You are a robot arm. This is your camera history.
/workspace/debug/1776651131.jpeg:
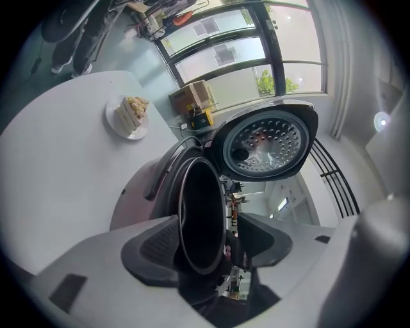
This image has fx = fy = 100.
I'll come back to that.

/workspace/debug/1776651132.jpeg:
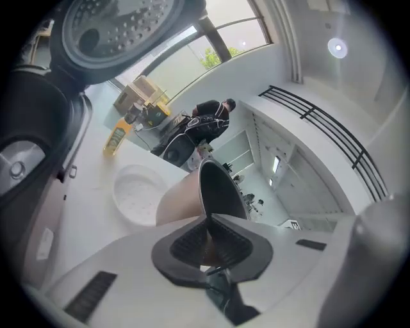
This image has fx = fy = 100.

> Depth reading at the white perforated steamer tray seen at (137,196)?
Roughly 28.0 cm
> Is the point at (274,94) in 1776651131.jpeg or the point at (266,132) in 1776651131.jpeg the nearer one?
The point at (266,132) in 1776651131.jpeg
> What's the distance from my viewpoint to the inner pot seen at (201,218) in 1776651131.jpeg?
Roughly 27.4 cm
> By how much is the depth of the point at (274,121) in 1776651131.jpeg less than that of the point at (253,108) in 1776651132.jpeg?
203.1 cm
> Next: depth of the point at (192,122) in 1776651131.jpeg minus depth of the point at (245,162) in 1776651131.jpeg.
Roughly 204.2 cm
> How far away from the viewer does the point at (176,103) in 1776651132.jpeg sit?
Roughly 214.1 cm
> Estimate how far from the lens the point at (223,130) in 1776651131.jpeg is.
Roughly 19.2 cm
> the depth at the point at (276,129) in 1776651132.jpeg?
Roughly 217.8 cm
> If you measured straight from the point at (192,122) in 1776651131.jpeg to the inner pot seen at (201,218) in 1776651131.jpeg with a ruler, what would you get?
Roughly 244.2 cm
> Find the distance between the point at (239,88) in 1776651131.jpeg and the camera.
Roughly 205.2 cm
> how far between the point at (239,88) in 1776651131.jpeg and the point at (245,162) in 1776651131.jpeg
Roughly 278.0 cm
